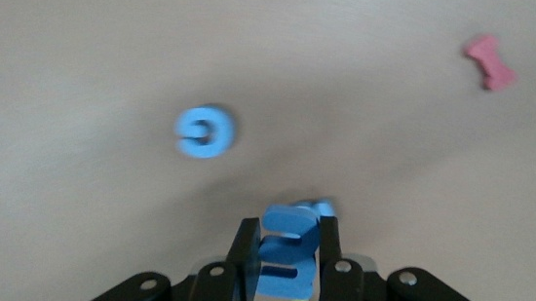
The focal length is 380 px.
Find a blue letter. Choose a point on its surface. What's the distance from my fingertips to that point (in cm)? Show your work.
Where the fingertips would meet: pixel (289, 237), depth ≈ 16.4 cm
Blue letter: pixel (289, 248), depth ≈ 14.4 cm
Forward = object depth − fingertip depth = 14.4 − 16.4 = -2.0 cm
Right of the fingertips ≈ 0.2 cm
Down from the fingertips ≈ -0.3 cm
Distance = √(forward² + right² + down²) = √((-2.0)² + 0.2² + (-0.3)²) = 2.0 cm
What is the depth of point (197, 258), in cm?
24.1
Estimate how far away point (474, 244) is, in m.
0.240
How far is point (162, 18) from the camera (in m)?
0.217
